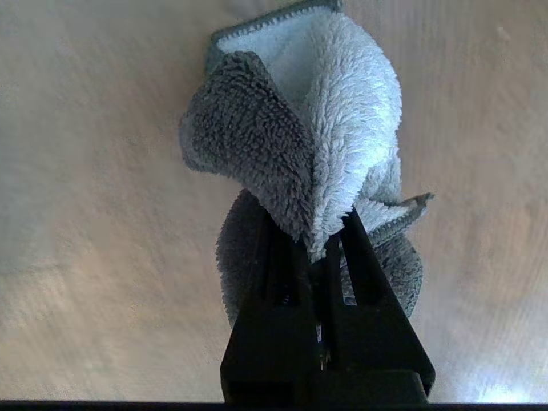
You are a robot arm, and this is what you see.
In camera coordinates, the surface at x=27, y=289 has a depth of 22.0 centimetres.
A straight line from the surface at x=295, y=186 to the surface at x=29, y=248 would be 18.3 centimetres long.
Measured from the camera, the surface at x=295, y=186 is 10.1 centimetres away.
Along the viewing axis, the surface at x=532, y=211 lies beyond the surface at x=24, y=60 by 9.4 centimetres.
